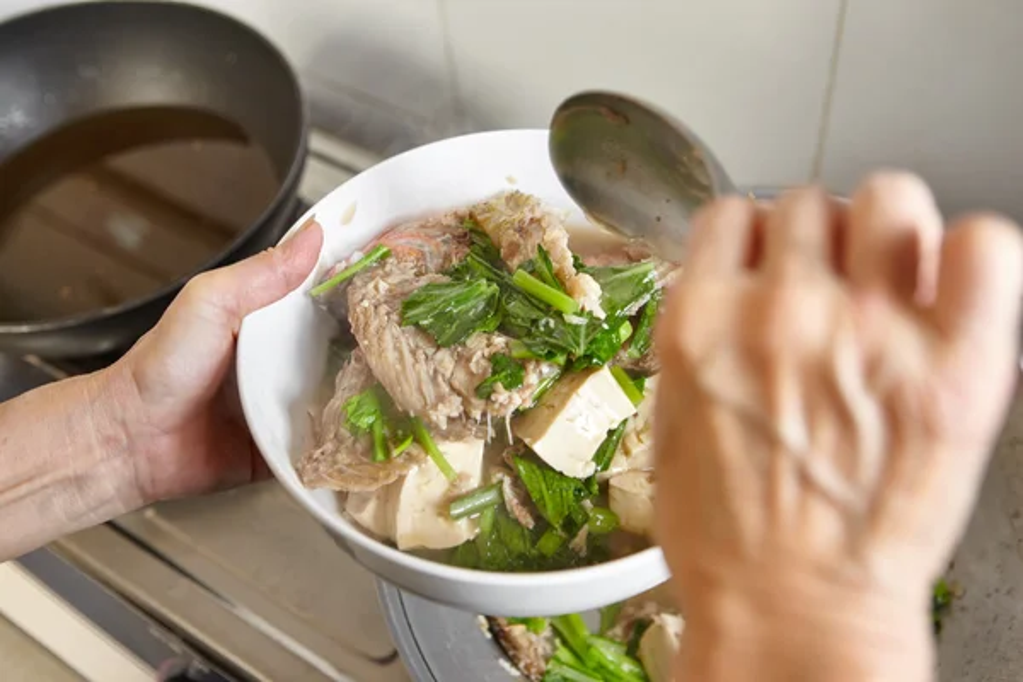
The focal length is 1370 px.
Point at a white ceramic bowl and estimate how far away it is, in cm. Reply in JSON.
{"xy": [306, 348], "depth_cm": 66.2}
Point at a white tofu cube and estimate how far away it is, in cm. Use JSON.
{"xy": [575, 420], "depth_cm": 59.4}
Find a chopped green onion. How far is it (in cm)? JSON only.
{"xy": [352, 270], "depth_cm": 65.9}
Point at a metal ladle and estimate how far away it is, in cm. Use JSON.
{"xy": [633, 167], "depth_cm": 57.3}
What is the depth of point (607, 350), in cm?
61.6
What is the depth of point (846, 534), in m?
0.41
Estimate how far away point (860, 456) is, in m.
0.40
